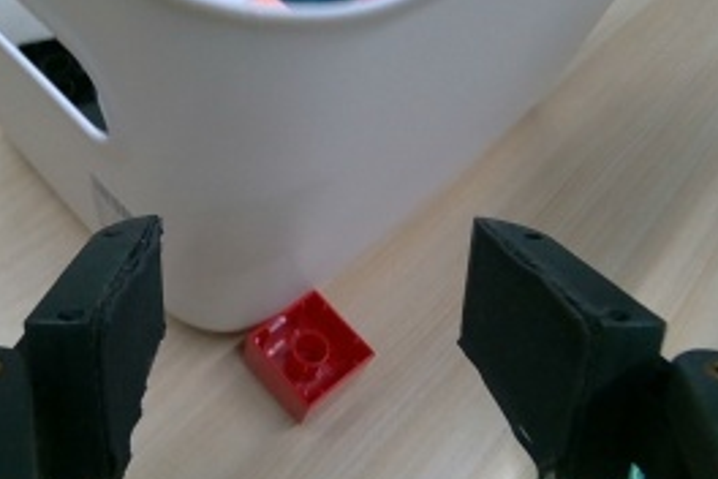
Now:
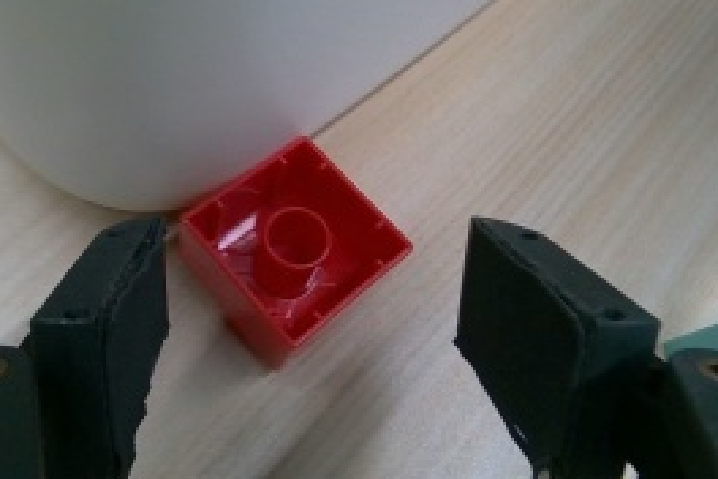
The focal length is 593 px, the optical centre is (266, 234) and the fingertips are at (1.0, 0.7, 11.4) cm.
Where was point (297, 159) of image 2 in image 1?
[311, 303]
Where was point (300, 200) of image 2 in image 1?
[313, 326]
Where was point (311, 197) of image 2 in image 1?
[318, 325]
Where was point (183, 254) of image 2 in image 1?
[245, 357]
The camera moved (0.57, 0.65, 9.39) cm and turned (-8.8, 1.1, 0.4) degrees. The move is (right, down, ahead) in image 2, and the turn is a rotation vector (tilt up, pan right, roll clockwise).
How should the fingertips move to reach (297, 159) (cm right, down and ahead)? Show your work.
In image 1: (311, 303)
Lens distortion: small
Corrected for the turn = (311, 303) rotated by (8.8, -1.1, -0.4) degrees = (299, 211)
Parallax in y = 211 - 159 = 52 px
Pixels from centre = 211 - 234 = -23 px
Depth = (focal length * move down - pixels from centre * move ahead) / parallax = (593 * 0.65 - (-23) * 9.39) / 52 = (385.45 - (-215.97)) / 52 = 601.42 / 52 = 11.6 cm
Right of the camera = (x - centre x) * depth / focal length = (297 - 266) * 11.6 / 593 = 0.6 cm
Down from the camera = (y - centre y) * depth / focal length = (159 - 234) * 11.6 / 593 = -1.5 cm
Offset = (right, down, depth) - fingertips = (0.6, -1.5, 11.6) - (1.0, 0.7, 11.4) = (-0.4, -2.2, 0.2) cm
If I closed now, would that point be between the fingertips? no
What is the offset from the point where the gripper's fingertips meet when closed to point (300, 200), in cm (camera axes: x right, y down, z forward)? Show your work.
In image 1: (313, 326)
Lens distortion: small
Corrected for the turn = (313, 326) rotated by (8.8, -1.1, -0.4) degrees = (301, 234)
Parallax in y = 234 - 200 = 34 px
Pixels from centre = 234 - 234 = 0 px
Depth = (focal length * move down - pixels from centre * move ahead) / parallax = (593 * 0.65 - 0 * 9.39) / 34 = (385.45 - 0) / 34 = 385.45 / 34 = 11.3 cm
Right of the camera = (x - centre x) * depth / focal length = (300 - 266) * 11.3 / 593 = 0.6 cm
Down from the camera = (y - centre y) * depth / focal length = (200 - 234) * 11.3 / 593 = -0.6 cm
Offset = (right, down, depth) - fingertips = (0.6, -0.6, 11.3) - (1.0, 0.7, 11.4) = (-0.4, -1.3, -0.1) cm
If I closed now, would that point be between the fingertips? maybe
